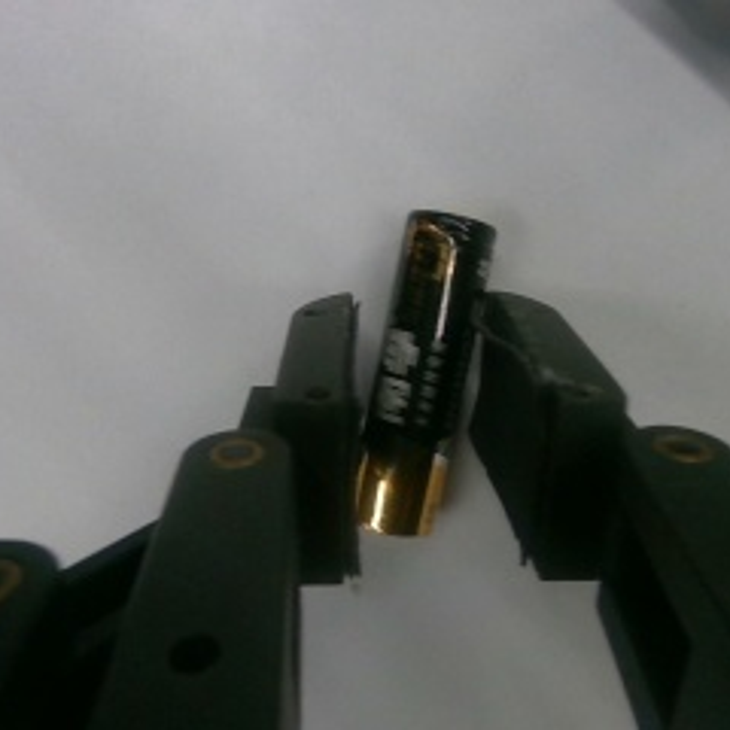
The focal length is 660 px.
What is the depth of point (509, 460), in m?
0.083
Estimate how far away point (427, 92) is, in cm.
10.7
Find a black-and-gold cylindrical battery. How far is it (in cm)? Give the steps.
Location: (424, 372)
Endpoints: (388, 535), (456, 213)
Apparent size = √((456 - 388)² + (535 - 213)²) = 329 px
Actual size ≈ 4.9 cm
Depth = focal length × actual size / apparent size = 660 × 4.9 / 329 = 9.8 cm
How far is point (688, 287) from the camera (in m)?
0.103
